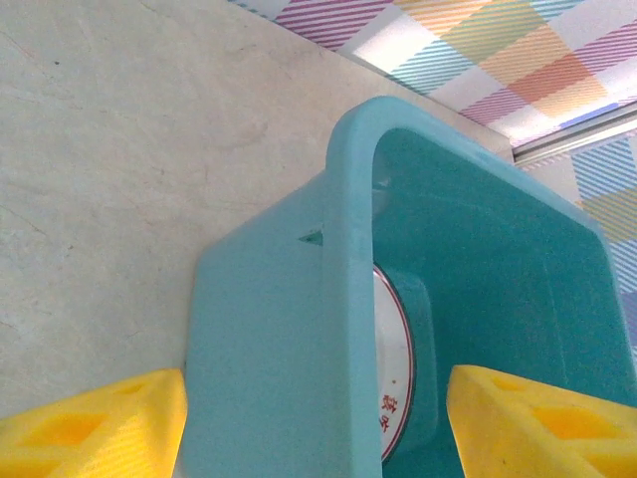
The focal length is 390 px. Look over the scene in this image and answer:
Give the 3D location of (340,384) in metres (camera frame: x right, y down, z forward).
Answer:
(0.009, 0.044, 0.120)

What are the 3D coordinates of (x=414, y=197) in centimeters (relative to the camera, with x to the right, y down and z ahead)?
(6.4, -2.7, 24.8)

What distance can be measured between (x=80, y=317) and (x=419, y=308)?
0.337 m

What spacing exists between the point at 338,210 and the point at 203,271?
0.515ft

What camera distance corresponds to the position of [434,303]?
44.9cm

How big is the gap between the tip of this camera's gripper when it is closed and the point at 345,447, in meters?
0.035

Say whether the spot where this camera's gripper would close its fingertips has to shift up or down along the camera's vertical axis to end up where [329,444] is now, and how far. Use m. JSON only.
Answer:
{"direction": "down", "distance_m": 0.028}

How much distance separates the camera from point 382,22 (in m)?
0.426

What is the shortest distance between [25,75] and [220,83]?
0.141 metres

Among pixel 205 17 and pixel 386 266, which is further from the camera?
pixel 386 266

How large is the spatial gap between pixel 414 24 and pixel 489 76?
0.561 ft

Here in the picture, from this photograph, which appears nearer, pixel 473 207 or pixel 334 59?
pixel 473 207

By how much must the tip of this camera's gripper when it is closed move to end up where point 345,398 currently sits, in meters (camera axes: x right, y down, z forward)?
(0.009, 0.013, 0.025)

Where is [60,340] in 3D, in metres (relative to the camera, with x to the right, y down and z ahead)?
(-0.146, 0.057, 0.223)

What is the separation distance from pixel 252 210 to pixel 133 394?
260 mm

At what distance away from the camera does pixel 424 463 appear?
36.1 cm

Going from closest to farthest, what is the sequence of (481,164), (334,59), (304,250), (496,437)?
(496,437)
(304,250)
(481,164)
(334,59)

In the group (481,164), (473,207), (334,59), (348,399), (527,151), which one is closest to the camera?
(348,399)

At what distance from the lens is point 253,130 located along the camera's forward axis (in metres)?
0.348

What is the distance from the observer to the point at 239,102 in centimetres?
34.4

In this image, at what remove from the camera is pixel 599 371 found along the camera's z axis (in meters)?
0.327

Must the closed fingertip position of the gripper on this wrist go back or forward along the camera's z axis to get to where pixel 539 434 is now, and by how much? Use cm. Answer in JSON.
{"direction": "back", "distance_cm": 3.3}

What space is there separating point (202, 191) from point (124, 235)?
6.8cm

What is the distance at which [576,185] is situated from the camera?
28.43 inches

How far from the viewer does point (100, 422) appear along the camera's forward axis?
67 millimetres

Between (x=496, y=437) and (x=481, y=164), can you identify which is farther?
(x=481, y=164)

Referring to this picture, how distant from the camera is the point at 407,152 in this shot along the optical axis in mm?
191
